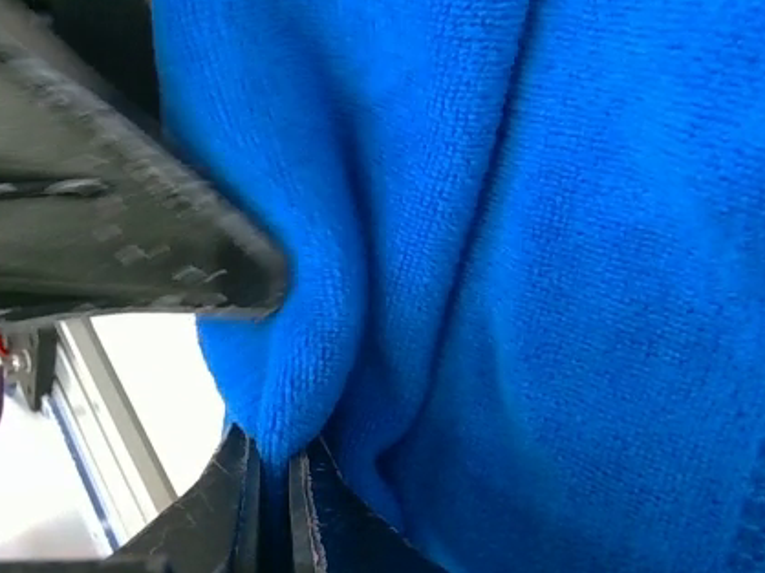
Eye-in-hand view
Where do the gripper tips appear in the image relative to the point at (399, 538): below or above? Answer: In the image, the gripper tips are above the point at (399, 538).
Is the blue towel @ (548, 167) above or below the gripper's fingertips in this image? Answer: In the image, the blue towel @ (548, 167) is above the gripper's fingertips.
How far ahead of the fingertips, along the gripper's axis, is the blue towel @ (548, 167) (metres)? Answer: About 0.011 metres along the axis.
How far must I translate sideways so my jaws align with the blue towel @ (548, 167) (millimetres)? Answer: 42 millimetres right to line up with the blue towel @ (548, 167).
